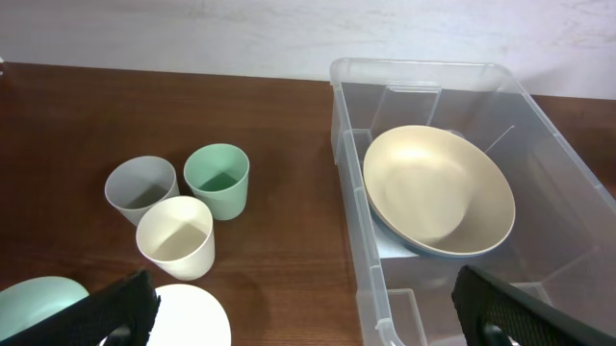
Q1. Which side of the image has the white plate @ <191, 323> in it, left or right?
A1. Left

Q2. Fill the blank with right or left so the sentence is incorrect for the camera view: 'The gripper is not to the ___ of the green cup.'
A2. Right

